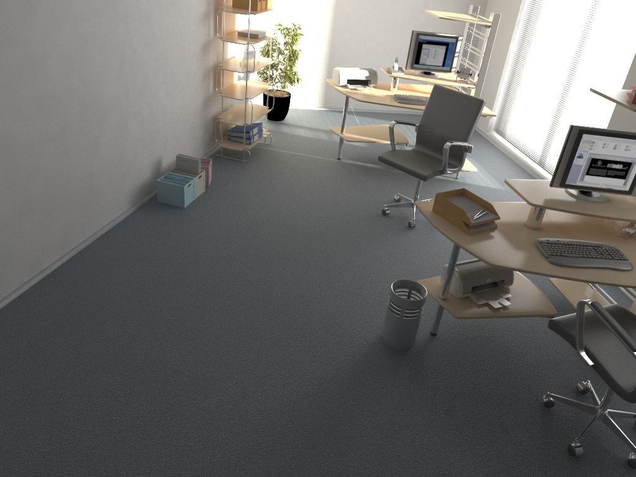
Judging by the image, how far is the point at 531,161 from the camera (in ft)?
20.3

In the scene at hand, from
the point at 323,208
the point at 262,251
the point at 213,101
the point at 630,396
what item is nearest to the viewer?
the point at 630,396

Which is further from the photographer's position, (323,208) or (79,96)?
(323,208)

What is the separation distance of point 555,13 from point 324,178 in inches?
118

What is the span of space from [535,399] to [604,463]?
1.47 feet

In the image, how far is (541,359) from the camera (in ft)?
10.9

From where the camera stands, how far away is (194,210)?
447 cm

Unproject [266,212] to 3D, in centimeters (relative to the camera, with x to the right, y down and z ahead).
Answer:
(-43, -21, 458)

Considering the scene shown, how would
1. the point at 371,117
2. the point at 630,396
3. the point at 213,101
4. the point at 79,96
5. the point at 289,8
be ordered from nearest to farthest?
the point at 630,396 → the point at 79,96 → the point at 213,101 → the point at 289,8 → the point at 371,117

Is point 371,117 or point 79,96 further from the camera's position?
point 371,117

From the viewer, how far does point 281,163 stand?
5511 mm

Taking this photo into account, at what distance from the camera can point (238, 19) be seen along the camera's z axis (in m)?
5.29

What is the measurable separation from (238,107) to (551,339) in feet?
12.3

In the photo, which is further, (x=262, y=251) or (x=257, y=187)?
(x=257, y=187)

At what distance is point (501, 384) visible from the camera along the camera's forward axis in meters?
3.10

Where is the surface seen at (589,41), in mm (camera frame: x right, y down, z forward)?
(2562, -1859, 5193)

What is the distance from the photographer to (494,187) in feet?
18.3

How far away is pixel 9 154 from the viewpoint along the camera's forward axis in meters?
3.03

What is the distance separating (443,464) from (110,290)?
2206mm

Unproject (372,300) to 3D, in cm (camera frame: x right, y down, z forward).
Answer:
(36, 41, 366)

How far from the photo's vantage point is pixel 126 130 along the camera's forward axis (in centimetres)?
405

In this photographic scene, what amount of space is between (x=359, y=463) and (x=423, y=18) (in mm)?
5861

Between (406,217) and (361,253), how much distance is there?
2.67 feet
